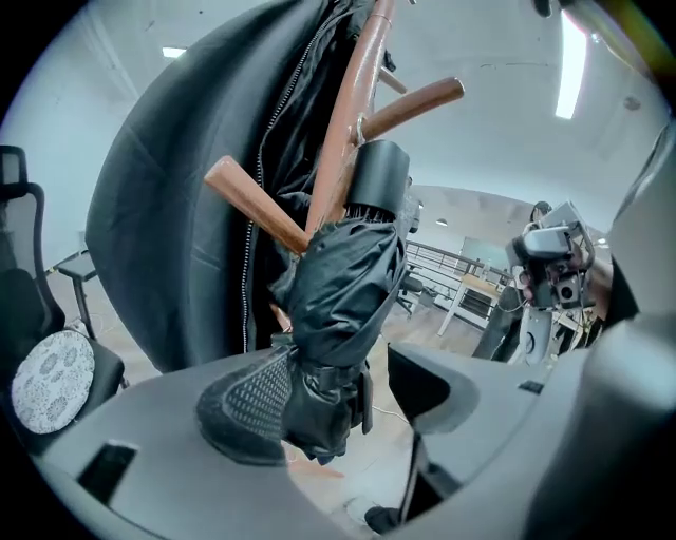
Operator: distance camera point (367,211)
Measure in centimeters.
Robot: It's about 11.0 centimeters away.
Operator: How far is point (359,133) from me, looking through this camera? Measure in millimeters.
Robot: I'd estimate 104 millimeters.
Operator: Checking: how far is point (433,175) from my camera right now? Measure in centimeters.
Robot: Depth: 324.6 centimeters.
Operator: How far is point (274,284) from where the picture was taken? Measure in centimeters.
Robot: 17.4 centimeters or so.
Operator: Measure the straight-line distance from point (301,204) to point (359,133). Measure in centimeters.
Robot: 8.3 centimeters
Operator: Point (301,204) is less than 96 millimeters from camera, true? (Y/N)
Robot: N
